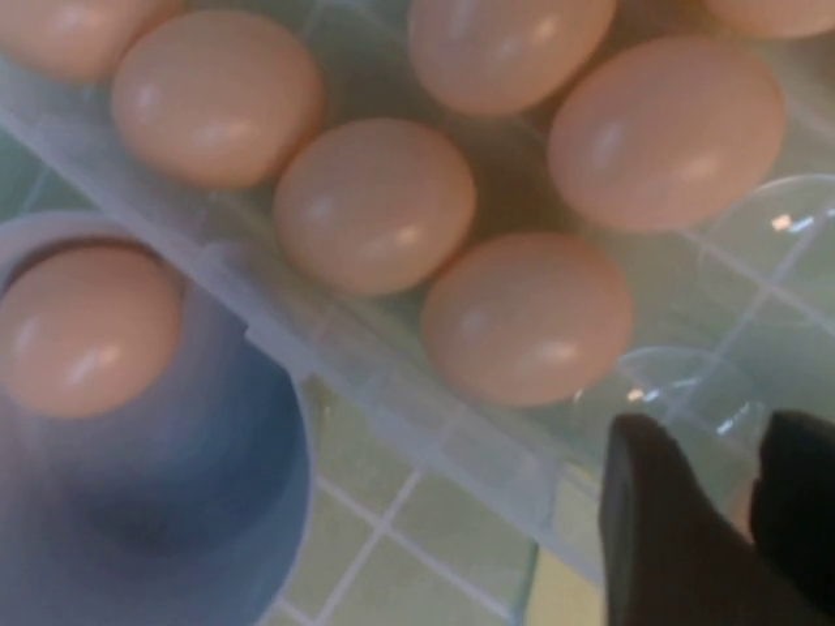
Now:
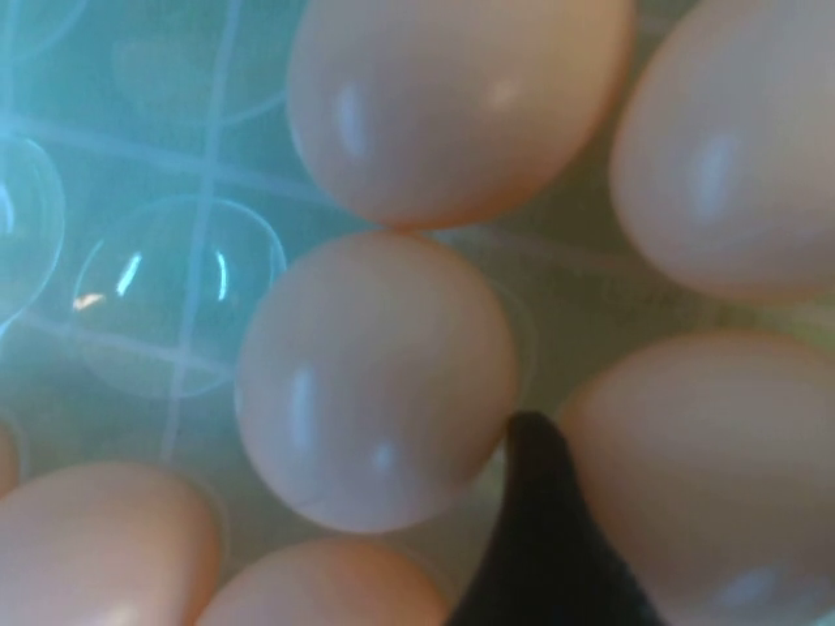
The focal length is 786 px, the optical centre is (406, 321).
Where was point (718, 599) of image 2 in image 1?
[673, 176]
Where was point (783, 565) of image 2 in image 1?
[716, 166]
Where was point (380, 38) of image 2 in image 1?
out of view
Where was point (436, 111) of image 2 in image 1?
out of view
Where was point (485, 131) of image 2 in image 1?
out of view
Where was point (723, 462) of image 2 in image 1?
[705, 100]
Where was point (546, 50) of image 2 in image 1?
out of view
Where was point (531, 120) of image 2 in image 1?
out of view
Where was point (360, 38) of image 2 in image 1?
out of view
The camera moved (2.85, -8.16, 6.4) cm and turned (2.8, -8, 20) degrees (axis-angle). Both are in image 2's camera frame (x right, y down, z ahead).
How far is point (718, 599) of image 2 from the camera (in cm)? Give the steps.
Match in image 1: (673, 176)
Lens distortion: small
Without the rotation = (673, 176) rotated by (-2.8, 8, -20) degrees = (733, 103)
Disparity in y = 103 - 599 = -496 px
Pixels from centre = 103 - 321 = -218 px
Depth = (focal length × move down - pixels from centre × move ahead) / disparity = (786 × (-8.16) - (-218) × 6.4) / (-496) = (-6413.76 - (-1395.2)) / (-496) = -5018.56 / (-496) = 10.1 cm
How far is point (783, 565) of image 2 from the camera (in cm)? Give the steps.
Match in image 1: (716, 166)
Lens distortion: small
Without the rotation = (716, 166) rotated by (-2.8, 8, -20) degrees = (773, 76)
Disparity in y = 76 - 565 = -489 px
Pixels from centre = 76 - 321 = -245 px
Depth = (focal length × move down - pixels from centre × move ahead) / disparity = (786 × (-8.16) - (-245) × 6.4) / (-489) = (-6413.76 - (-1568)) / (-489) = -4845.76 / (-489) = 9.9 cm
